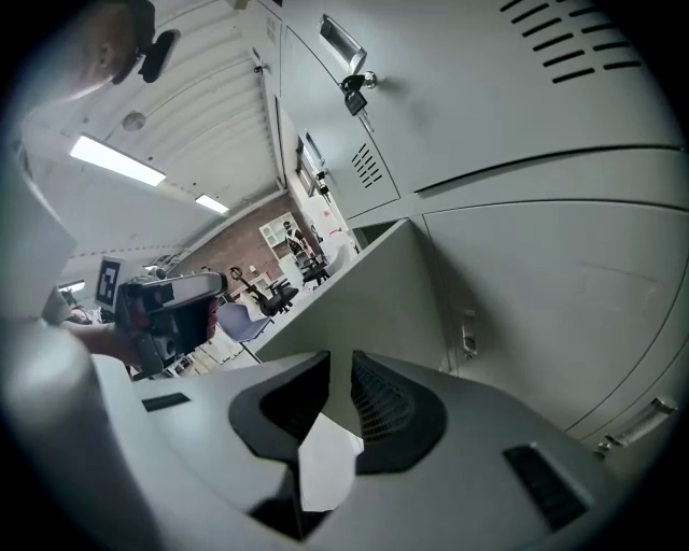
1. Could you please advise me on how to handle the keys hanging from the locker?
Hold the key by its head and turn it gently so that it doesn't bend or snap in the lock.
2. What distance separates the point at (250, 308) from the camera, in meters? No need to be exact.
3.7m
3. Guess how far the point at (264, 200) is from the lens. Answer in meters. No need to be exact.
4.1m
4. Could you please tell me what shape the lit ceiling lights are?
Long and rectangular.
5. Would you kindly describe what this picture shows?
A fisheye view past a gripper's black fingers shows grey metal lockers, one with its door open, in a room with chairs and bright ceiling lights in the background.
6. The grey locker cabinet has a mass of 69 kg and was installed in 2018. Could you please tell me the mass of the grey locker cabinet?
The grey locker cabinet has a mass of 69 kg.
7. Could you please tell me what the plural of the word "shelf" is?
The plural of "shelf" is "shelves".
